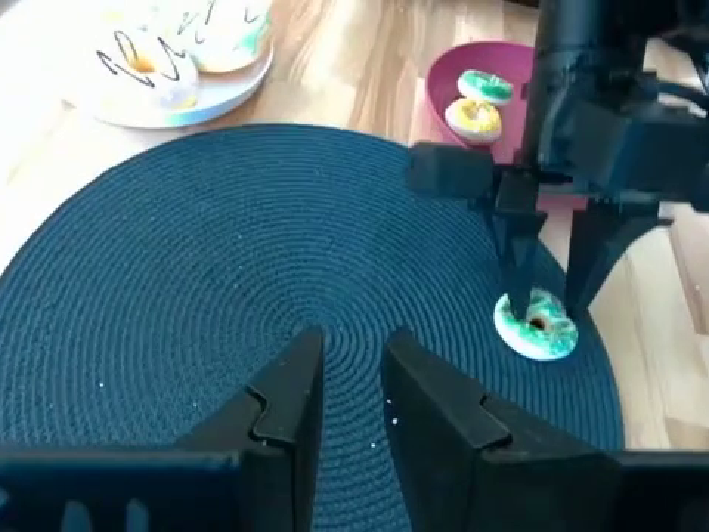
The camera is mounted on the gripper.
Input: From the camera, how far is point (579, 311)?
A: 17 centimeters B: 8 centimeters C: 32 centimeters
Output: C
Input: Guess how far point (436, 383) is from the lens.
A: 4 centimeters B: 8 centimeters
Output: B
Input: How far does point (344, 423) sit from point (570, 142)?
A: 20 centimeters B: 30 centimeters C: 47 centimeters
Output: A
